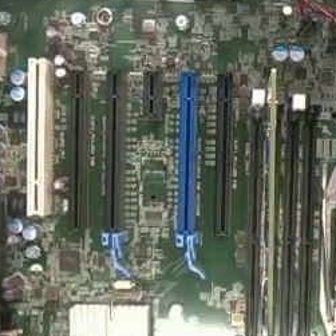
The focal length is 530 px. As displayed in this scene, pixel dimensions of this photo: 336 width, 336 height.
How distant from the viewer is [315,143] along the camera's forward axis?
29.5cm

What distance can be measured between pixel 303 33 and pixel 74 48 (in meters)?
0.130

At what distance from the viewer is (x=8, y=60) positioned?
1.042 feet

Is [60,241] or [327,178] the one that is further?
[60,241]

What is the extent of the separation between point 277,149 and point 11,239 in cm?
15.7

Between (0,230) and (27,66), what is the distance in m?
0.094

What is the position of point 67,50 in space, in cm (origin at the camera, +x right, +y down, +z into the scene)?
(-5.6, -6.7, 31.3)

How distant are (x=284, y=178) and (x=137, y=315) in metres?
0.114

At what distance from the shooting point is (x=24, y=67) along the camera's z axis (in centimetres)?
31.7

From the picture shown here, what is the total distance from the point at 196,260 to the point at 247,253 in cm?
3.0

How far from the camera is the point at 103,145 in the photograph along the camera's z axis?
0.311m

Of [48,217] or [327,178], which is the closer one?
[327,178]

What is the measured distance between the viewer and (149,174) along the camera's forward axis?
1.011ft

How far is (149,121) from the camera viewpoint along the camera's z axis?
1.007 feet

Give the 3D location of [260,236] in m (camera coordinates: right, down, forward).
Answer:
(0.053, 0.039, 0.299)

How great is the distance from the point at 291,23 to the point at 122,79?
0.331 ft

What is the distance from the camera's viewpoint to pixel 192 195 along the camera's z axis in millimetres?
300

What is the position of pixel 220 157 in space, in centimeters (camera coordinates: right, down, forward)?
(3.0, -0.6, 30.2)

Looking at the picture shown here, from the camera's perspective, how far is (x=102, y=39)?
0.311 metres

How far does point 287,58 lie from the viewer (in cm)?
29.5
